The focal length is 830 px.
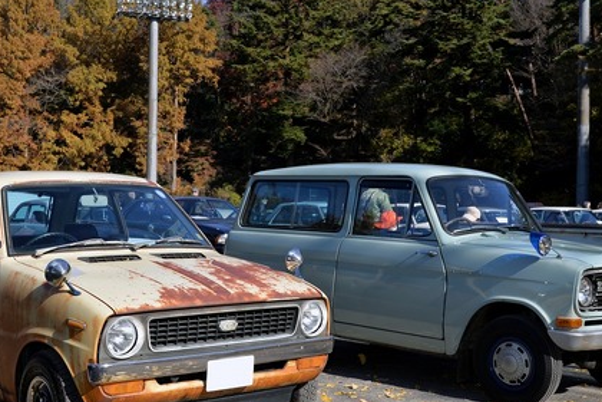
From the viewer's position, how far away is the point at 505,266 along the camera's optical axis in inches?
256

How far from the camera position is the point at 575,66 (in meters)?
36.1

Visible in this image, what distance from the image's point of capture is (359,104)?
157 feet

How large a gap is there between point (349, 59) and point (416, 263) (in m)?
40.6

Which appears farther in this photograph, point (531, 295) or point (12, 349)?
point (531, 295)

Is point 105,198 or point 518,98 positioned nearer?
point 105,198

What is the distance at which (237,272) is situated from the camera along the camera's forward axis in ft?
17.8

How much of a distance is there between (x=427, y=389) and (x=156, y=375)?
10.9ft

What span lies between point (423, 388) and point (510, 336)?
43.9 inches

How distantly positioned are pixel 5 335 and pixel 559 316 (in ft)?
12.8

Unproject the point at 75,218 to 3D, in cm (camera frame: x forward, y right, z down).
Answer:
(591, -162, 13)

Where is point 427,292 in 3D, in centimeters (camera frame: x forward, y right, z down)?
(691, 106, 76)

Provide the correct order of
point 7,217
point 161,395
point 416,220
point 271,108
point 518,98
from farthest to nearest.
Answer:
point 271,108 → point 518,98 → point 416,220 → point 7,217 → point 161,395

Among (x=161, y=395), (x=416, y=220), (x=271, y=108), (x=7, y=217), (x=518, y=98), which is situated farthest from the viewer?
(x=271, y=108)

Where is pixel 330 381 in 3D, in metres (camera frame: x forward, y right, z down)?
(7.44, 0.26, 1.62)

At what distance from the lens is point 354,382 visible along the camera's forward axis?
7.42 meters

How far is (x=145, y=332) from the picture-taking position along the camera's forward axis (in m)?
4.60

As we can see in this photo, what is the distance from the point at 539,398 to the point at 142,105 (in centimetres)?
4588

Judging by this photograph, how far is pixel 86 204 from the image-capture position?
602cm

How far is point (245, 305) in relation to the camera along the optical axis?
196 inches

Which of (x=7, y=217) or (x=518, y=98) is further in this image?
(x=518, y=98)

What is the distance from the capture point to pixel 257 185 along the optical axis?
28.4 ft

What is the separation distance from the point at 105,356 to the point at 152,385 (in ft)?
1.05
